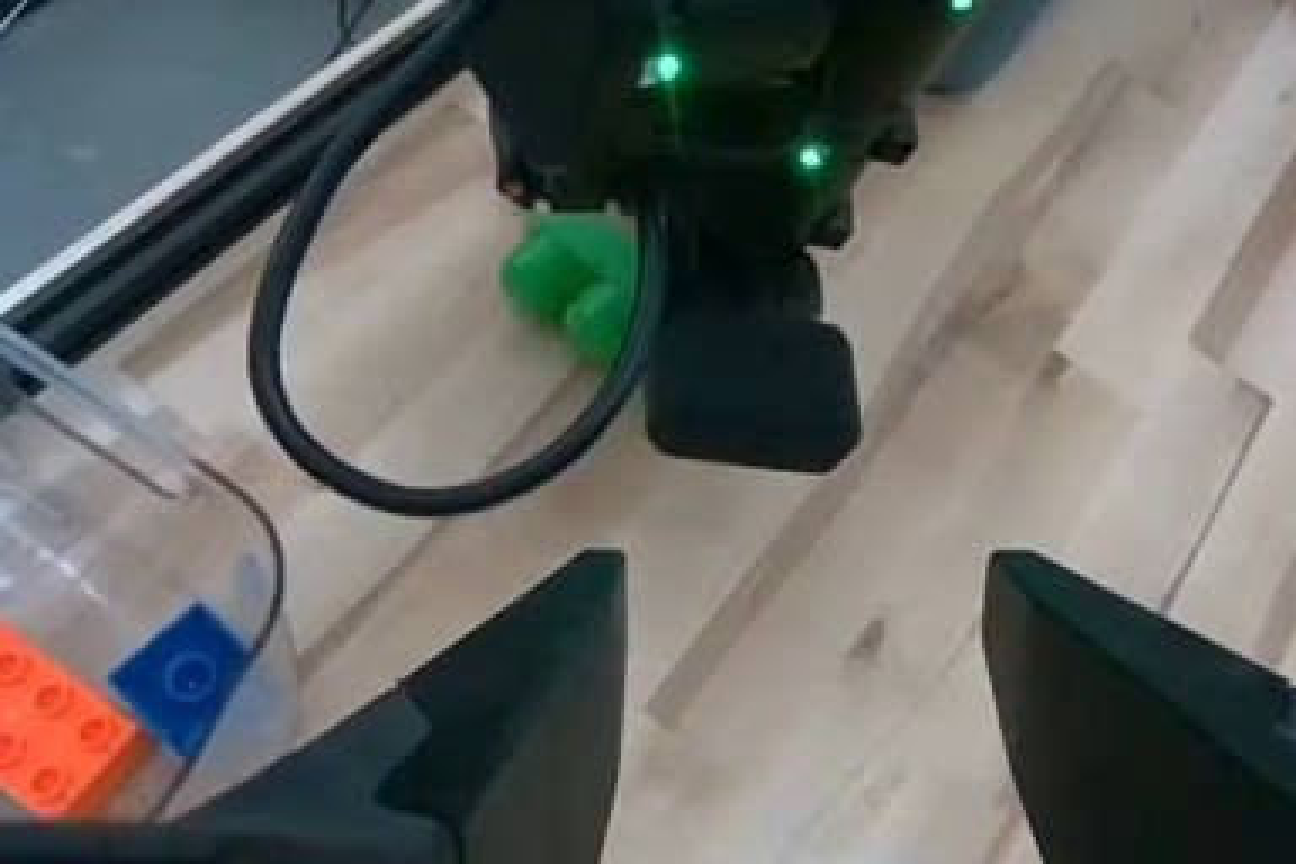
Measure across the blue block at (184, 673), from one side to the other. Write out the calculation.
Real size ≈ 2.9 cm
Edges: (153, 642), (222, 711)
Size in the image = √((222 - 153)² + (711 - 642)²) = 98 px
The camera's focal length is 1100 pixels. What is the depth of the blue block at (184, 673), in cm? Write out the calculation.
Distance from the camera = focal length × real size / size in the image = 1100 × 2.9 / 98 = 32.6 cm
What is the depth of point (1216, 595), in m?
0.411
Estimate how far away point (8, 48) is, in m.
1.493
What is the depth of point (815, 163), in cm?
30.4
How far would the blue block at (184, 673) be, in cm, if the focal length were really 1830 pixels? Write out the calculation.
Distance from the camera = focal length × real size / size in the image = 1830 × 2.9 / 98 = 54.2 cm
